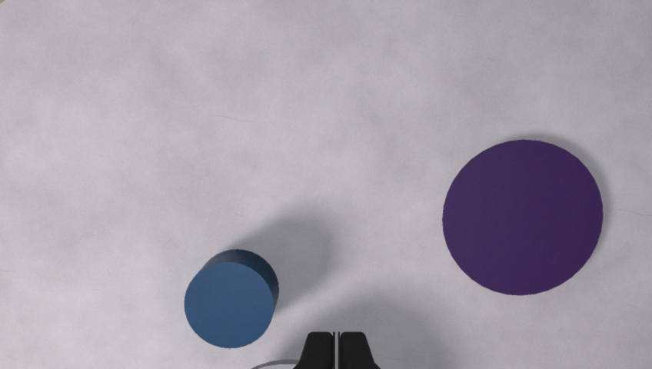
1. Where along the depth axis is the cylinder near (232, 299), counting from the camera?
11.4 inches
2. Where along the depth axis is the coaster near (522, 217), counting from the camera?
12.0 inches
3. Where along the depth axis is the surface at (367, 323), counting from the camera?
12.6 inches
4. Where along the depth axis is the surface at (443, 173), counting from the camera?
12.0 inches
